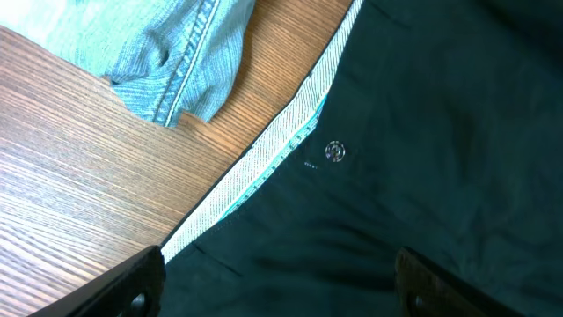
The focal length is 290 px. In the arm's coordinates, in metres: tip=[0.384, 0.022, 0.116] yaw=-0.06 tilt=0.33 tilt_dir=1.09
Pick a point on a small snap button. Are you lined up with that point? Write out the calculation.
Small snap button: pixel (335, 151)
Going straight down, the gripper lands at: (257, 177)
Gap right in the image ~ 0.060 m
Gap up in the image ~ 0.022 m
Image right, in the arm's axes = (cos(yaw), sin(yaw)) = (cos(-0.06), sin(-0.06)) = (0.998, -0.060)
Image up, in the arm's axes = (-sin(yaw), cos(yaw)) = (0.060, 0.998)
Move = gap right * image right + gap up * image up = 0.060 * (0.998, -0.060) + 0.022 * (0.060, 0.998) = (0.061, 0.018) m
New position = tip + move = (0.384, 0.022) + (0.061, 0.018) = (0.445, 0.040) m
Length of the move = sqrt(0.061**2 + 0.018**2) = 0.064 m
Lined up (within 0.02 m)? 0.064 >= 0.02, so no
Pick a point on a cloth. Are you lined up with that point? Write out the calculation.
Cloth: pixel (163, 44)
Going straight down, the gripper lands at: (257, 177)
Gap right in the image ~ -0.055 m
Gap up in the image ~ 0.086 m
Image right, in the arm's axes = (cos(yaw), sin(yaw)) = (cos(-0.06), sin(-0.06)) = (0.998, -0.060)
Image up, in the arm's axes = (-sin(yaw), cos(yaw)) = (0.060, 0.998)
Move = gap right * image right + gap up * image up = -0.055 * (0.998, -0.060) + 0.086 * (0.060, 0.998) = (-0.050, 0.089) m
New position = tip + move = (0.384, 0.022) + (-0.050, 0.089) = (0.334, 0.111) m
Length of the move = sqrt((-0.050)**2 + 0.089**2) = 0.102 m
Lined up (within 0.02 m)? 0.102 >= 0.02, so no
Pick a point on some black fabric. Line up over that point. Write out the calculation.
Black fabric: pixel (442, 114)
Going straight down, the gripper lands at: (257, 177)
Gap right in the image ~ 0.148 m
Gap up in the image ~ 0.051 m
Image right, in the arm's axes = (cos(yaw), sin(yaw)) = (cos(-0.06), sin(-0.06)) = (0.998, -0.060)
Image up, in the arm's axes = (-sin(yaw), cos(yaw)) = (0.060, 0.998)
Move = gap right * image right + gap up * image up = 0.148 * (0.998, -0.060) + 0.051 * (0.060, 0.998) = (0.151, 0.042) m
New position = tip + move = (0.384, 0.022) + (0.151, 0.042) = (0.535, 0.064) m
Length of the move = sqrt(0.151**2 + 0.042**2) = 0.157 m
Lined up before moving (within 0.02 m)? 0.157 >= 0.02, so no
